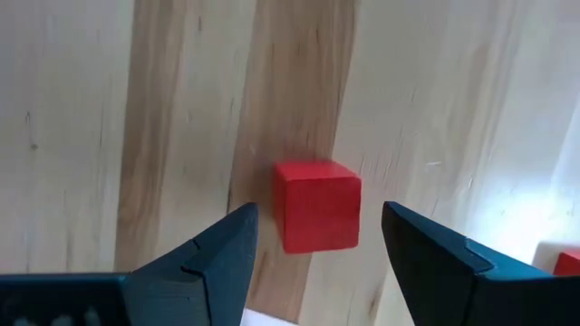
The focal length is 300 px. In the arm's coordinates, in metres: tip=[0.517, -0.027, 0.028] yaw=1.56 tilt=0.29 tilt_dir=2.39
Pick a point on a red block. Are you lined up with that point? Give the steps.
Red block: pixel (317, 186)
Where the gripper would land: (324, 213)
Gap right in the picture ≈ -0.003 m
Gap up in the picture ≈ 0.010 m
Picture right, in the arm's axes = (cos(yaw), sin(yaw)) = (cos(1.56), sin(1.56)) = (0.011, 1.000)
Picture up, in the arm's axes = (-sin(yaw), cos(yaw)) = (-1.000, 0.011)
Move = gap right × picture right + gap up × picture up = -0.003 × (0.011, 1.000) + 0.010 × (-1.000, 0.011) = (-0.010, -0.003) m
Goal = tip + move = (0.517, -0.027) + (-0.010, -0.003) = (0.507, -0.030) m
Length of the move = √((-0.010)² + (-0.003)²) = 0.010 m
Lined up (within 0.02 m)? 0.010 < 0.02, so yes
